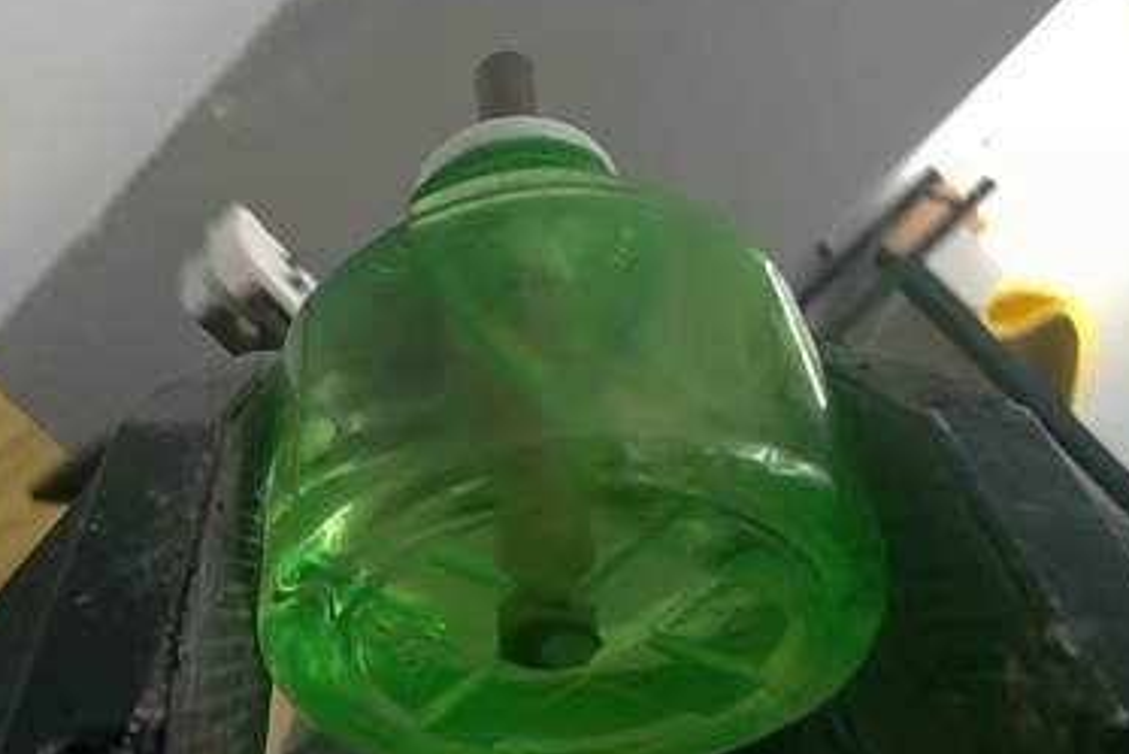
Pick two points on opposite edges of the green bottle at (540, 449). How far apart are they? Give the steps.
Physical size ≈ 3.9 cm
Endpoints: (273, 449), (842, 449)
Size in pixels = 842 - 273 = 569 px
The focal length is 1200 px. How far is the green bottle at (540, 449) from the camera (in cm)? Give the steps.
Depth = focal length * physical size / size in pixels = 1200 * 3.9 / 569 = 8.2 cm
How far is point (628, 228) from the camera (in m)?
0.087
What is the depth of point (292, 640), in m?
0.086
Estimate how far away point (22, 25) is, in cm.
46.4
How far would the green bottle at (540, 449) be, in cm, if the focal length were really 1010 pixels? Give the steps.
Depth = focal length * physical size / size in pixels = 1010 * 3.9 / 569 = 6.9 cm
